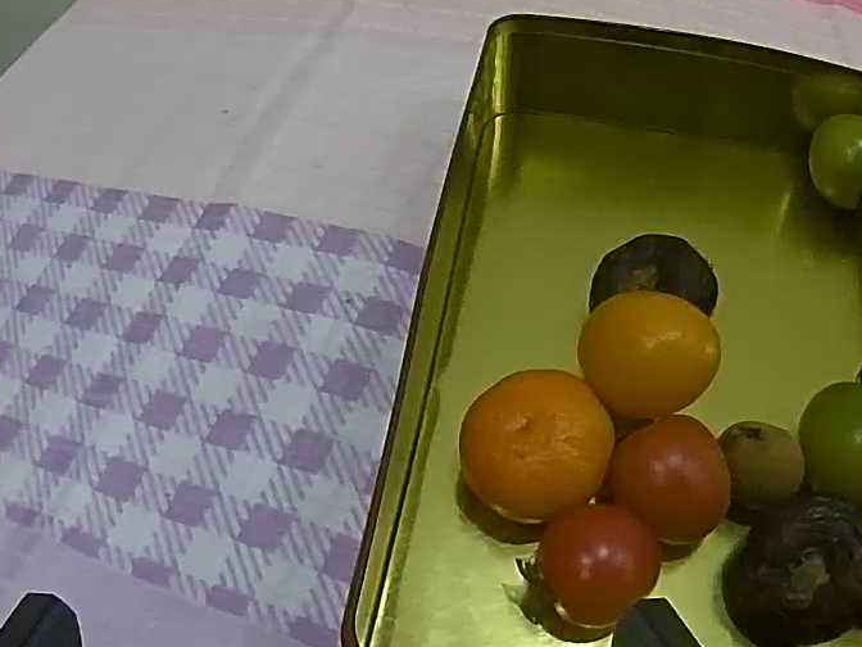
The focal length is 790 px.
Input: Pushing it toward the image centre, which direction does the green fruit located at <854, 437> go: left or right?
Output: left
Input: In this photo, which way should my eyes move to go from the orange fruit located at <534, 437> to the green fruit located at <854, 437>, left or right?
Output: right
